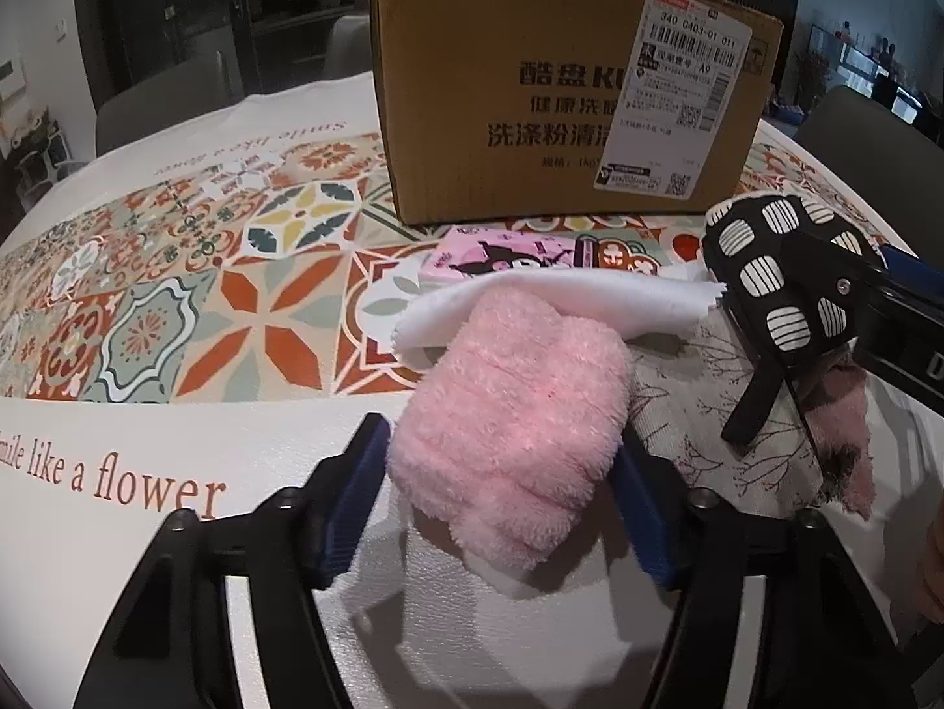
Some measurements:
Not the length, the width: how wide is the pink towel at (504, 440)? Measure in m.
It's about 0.051 metres across.
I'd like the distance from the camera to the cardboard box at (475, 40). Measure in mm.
Roughly 152 millimetres from the viewpoint.
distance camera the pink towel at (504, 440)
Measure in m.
Estimated at 0.092 metres.
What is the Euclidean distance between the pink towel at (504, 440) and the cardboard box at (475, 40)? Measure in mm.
Approximately 168 millimetres.
